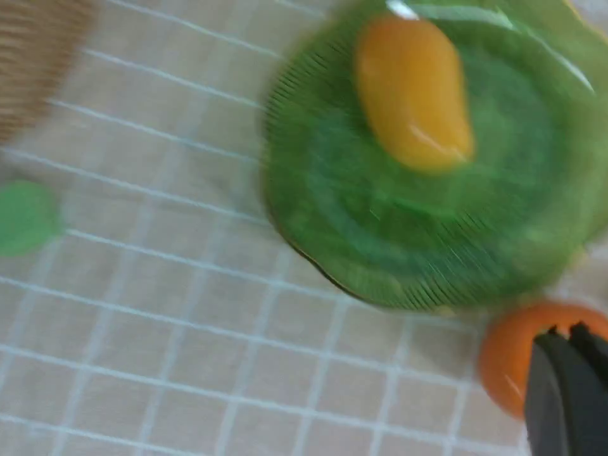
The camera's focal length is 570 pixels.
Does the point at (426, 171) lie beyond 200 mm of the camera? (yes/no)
Yes
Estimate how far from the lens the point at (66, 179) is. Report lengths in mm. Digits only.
381
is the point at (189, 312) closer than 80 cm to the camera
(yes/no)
Yes
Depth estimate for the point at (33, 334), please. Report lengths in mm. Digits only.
368
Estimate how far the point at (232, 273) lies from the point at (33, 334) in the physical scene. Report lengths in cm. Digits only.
12.7
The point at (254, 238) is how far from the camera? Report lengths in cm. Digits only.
37.9
